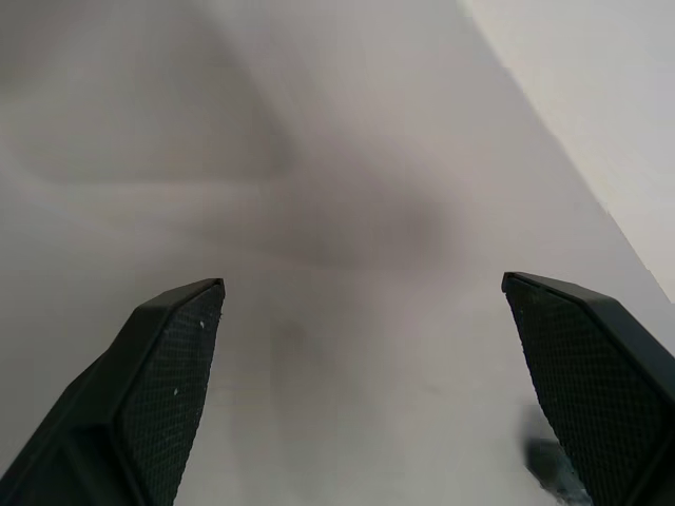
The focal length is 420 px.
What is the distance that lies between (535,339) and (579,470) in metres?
0.025

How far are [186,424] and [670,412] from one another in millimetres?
76

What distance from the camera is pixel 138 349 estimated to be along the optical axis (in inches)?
2.50

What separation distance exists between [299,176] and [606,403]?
0.376ft

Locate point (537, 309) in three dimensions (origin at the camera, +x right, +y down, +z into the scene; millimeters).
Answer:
(43, 12, 86)

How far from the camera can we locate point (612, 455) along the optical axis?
2.53 inches

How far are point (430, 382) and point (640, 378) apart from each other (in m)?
0.074

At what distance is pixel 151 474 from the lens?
0.063 m

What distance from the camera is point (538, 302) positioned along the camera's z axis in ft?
0.284

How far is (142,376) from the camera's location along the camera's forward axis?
0.060m

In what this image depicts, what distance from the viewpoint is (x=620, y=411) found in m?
0.062

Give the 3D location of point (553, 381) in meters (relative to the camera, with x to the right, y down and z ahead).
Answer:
(0.042, 0.025, 0.079)

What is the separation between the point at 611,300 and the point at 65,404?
0.292 feet

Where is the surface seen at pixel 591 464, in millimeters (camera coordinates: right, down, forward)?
(44, 36, 69)

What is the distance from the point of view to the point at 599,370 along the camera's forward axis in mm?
66

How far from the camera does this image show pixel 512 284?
100 millimetres

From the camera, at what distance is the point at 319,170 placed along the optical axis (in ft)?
0.507

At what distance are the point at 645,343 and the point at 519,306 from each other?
3.2 centimetres

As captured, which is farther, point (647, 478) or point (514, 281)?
point (514, 281)

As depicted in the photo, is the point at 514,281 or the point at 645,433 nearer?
the point at 645,433
